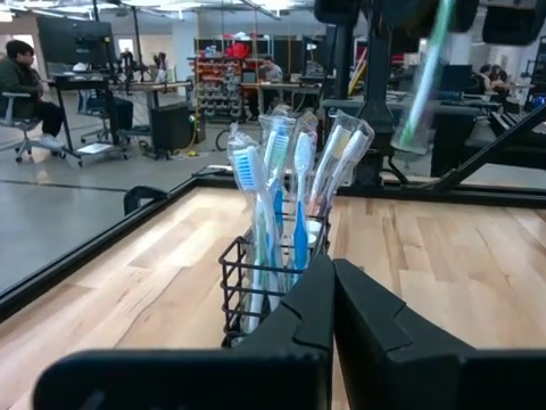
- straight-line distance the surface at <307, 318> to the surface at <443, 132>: 1079 millimetres
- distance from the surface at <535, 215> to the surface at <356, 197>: 332 millimetres
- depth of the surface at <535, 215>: 646 millimetres
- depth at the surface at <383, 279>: 474 millimetres
